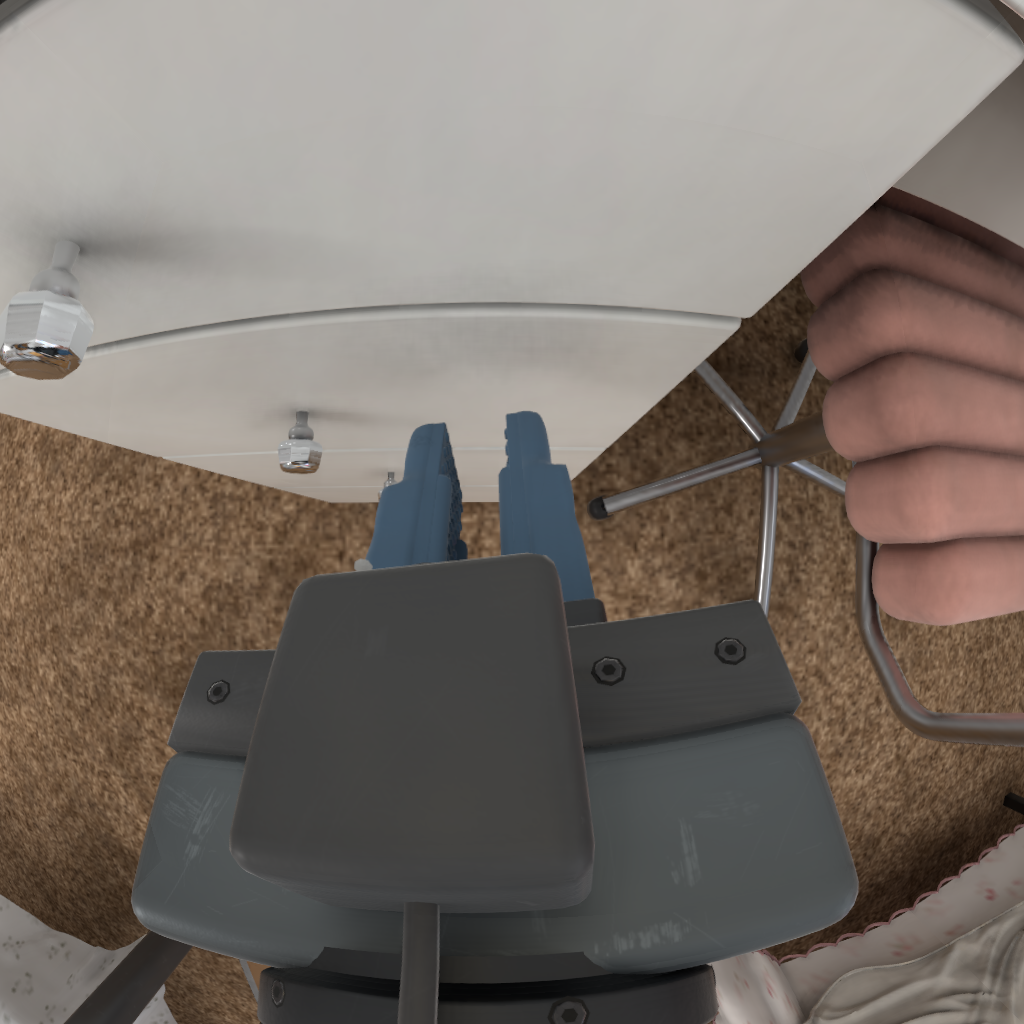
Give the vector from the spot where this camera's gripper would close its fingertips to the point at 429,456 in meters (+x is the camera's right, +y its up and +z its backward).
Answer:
(-0.013, -0.002, 0.023)

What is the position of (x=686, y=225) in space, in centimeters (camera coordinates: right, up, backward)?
(3.4, 5.5, -8.5)

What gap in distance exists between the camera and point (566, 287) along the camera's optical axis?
114 mm

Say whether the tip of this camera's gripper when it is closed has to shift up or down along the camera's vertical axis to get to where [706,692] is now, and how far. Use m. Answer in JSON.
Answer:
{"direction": "down", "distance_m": 0.041}

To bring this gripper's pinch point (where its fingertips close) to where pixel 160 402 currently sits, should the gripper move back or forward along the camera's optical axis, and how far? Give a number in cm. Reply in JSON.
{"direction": "forward", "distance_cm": 3.1}

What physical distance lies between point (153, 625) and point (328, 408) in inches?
33.15

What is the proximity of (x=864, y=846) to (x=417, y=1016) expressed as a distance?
128.2 cm

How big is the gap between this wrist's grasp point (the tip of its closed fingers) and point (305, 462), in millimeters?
100

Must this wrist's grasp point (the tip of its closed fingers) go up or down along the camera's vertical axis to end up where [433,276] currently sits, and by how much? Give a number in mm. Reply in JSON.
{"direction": "up", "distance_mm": 36}

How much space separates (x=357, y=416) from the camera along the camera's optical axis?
23.6 cm

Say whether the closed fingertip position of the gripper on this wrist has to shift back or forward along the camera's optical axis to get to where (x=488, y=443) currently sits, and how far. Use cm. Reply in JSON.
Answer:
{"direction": "forward", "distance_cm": 15.1}

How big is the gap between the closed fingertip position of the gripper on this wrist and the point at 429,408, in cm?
8.0

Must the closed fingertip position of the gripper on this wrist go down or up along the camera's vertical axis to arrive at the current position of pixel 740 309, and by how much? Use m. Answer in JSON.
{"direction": "up", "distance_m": 0.036}

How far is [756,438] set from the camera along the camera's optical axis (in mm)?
703

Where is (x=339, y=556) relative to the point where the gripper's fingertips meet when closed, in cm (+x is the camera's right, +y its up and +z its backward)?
(-26.7, -8.8, -63.8)

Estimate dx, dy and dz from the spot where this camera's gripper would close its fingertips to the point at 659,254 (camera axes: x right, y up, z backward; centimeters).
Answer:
(4.0, 3.7, 6.0)

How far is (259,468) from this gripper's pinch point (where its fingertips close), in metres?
0.304

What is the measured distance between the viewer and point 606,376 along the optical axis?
0.594ft

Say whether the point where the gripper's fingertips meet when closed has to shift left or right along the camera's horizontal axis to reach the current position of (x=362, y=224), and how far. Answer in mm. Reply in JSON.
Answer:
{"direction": "left", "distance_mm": 20}

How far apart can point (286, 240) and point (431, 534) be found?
70 mm
